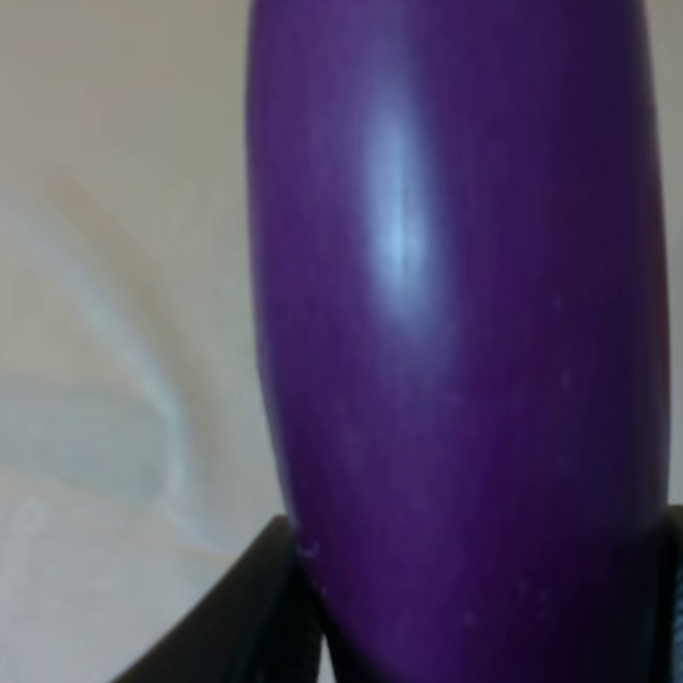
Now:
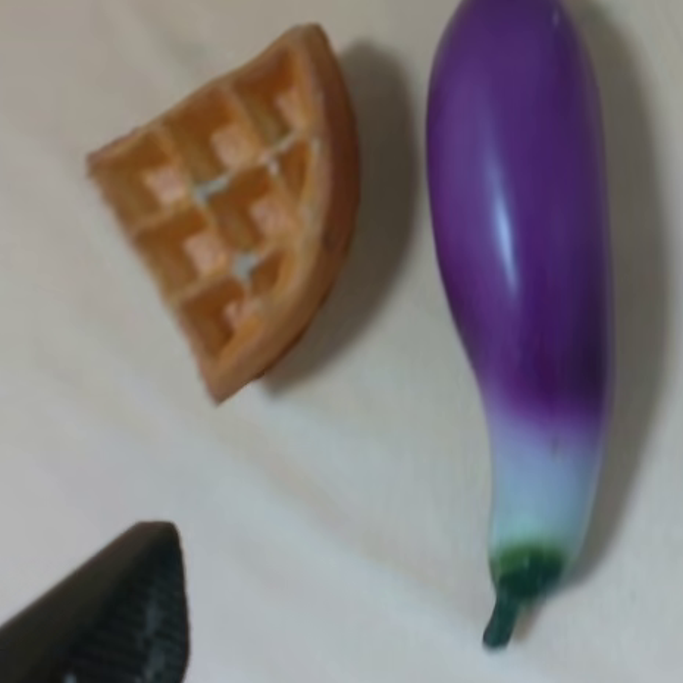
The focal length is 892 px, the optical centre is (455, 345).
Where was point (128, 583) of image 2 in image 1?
on the gripper
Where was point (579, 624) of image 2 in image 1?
out of view
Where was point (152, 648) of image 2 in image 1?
on the gripper
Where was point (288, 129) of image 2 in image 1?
out of view
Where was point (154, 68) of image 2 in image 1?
out of view
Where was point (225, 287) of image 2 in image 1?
out of view
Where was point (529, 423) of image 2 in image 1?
out of view
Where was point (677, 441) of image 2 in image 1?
out of view
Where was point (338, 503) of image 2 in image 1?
out of view
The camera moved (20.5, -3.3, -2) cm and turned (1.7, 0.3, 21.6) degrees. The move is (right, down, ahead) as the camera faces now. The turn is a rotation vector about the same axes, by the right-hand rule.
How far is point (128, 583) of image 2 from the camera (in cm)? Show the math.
Match in image 1: it moves with the camera, so can't triangulate
Estimated depth ≈ 9.9 cm
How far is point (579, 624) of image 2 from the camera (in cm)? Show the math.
Match in image 1: out of view, so can't triangulate
Estimated depth ≈ 29.0 cm
